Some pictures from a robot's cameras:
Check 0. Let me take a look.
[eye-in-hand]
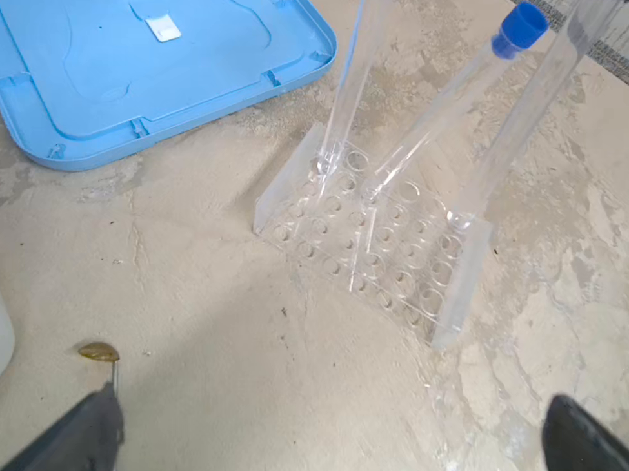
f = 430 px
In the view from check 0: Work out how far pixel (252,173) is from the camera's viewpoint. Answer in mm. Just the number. 304
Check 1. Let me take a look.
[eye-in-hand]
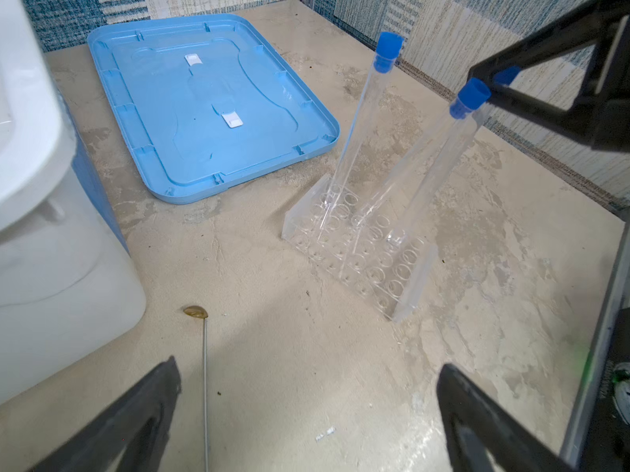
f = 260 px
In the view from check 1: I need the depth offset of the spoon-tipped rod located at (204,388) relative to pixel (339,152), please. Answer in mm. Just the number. -153
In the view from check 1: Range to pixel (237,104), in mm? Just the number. 354
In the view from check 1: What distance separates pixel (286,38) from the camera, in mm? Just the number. 478
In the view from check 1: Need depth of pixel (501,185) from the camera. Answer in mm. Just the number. 379
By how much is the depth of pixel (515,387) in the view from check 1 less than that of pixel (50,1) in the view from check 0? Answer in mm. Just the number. 83
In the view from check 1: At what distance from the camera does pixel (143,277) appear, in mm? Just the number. 231
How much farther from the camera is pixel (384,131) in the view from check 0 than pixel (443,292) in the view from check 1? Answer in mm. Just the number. 61
